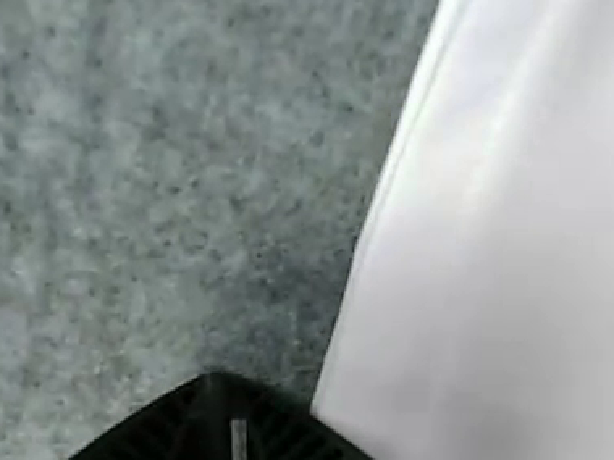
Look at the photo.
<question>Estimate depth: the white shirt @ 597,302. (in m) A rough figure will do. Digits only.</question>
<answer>0.12</answer>
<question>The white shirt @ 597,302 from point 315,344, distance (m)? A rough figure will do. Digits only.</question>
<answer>0.04</answer>
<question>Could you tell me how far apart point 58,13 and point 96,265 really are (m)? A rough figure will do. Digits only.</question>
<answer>0.04</answer>
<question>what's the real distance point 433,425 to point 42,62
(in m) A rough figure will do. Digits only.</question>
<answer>0.08</answer>
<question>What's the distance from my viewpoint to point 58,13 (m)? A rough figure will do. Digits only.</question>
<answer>0.10</answer>
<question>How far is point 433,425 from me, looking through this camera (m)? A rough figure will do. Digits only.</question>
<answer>0.12</answer>
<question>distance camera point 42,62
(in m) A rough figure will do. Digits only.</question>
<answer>0.11</answer>
